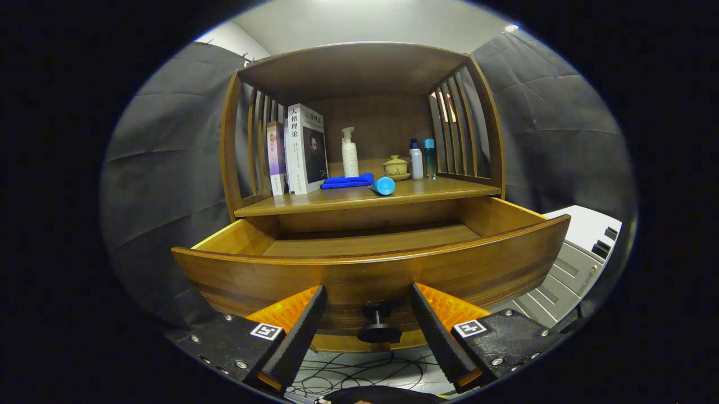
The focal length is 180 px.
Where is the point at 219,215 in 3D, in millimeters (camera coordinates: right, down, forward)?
(-725, 37, 717)

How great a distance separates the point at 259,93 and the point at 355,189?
1.432 feet

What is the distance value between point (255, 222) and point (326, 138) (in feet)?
1.333

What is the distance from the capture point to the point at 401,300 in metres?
0.145

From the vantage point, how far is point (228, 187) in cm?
28.2

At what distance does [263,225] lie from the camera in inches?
14.74

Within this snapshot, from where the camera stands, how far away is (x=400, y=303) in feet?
0.477

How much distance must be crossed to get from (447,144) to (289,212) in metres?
0.497

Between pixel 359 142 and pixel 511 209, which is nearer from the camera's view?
pixel 511 209

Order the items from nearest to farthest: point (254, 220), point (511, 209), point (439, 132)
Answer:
point (511, 209) → point (254, 220) → point (439, 132)

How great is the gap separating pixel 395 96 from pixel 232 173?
0.605m

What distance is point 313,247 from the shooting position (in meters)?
0.385

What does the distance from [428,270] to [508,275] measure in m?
0.110

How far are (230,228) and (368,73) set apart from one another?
0.544 meters

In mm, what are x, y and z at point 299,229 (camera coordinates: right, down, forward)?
(-174, 63, 470)

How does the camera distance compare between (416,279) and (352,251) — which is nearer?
(416,279)

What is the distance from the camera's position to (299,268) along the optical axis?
13.5cm

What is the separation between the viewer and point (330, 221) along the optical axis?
0.464m

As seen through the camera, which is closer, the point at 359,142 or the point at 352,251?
the point at 352,251

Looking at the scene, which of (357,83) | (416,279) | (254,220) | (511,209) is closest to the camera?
(416,279)

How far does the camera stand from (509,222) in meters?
0.244

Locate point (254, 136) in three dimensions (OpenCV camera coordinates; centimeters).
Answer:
(-27.1, -20.8, 36.1)

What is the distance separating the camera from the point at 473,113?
797 mm
